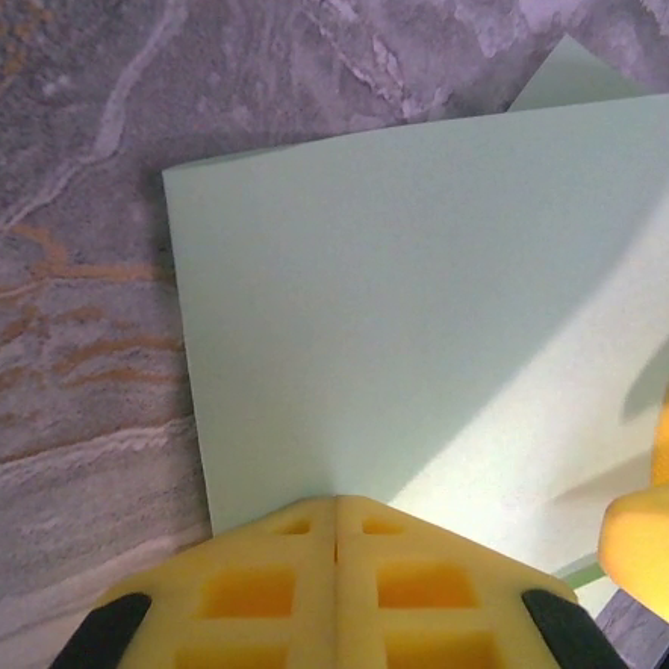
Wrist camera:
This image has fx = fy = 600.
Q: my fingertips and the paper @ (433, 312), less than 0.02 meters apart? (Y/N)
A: N
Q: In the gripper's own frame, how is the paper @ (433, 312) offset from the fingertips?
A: 0.015 meters right, 0.032 meters up and 0.012 meters forward
